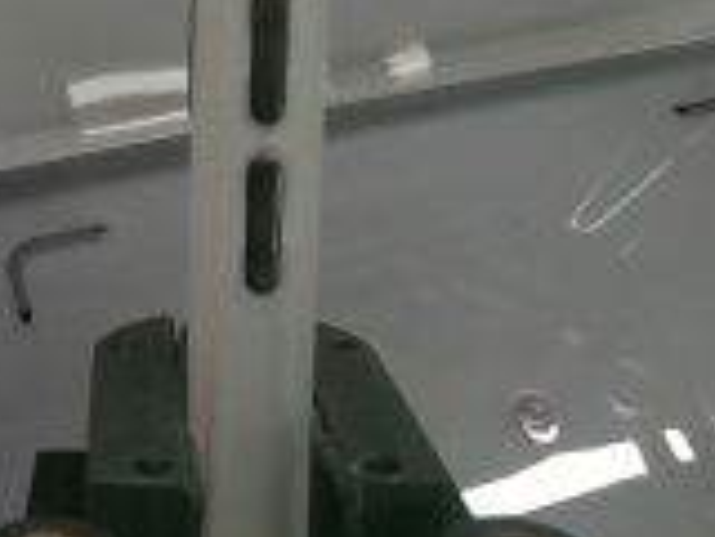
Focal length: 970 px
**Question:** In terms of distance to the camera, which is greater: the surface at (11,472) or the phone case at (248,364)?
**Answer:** the surface at (11,472)

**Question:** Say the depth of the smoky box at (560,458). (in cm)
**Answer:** about 20.4 centimetres

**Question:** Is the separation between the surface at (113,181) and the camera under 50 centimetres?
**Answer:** yes

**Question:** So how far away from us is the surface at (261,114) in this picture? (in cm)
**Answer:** about 7.1 centimetres

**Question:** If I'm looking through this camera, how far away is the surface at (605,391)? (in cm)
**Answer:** about 21.5 centimetres

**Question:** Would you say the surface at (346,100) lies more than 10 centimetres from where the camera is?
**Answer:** yes

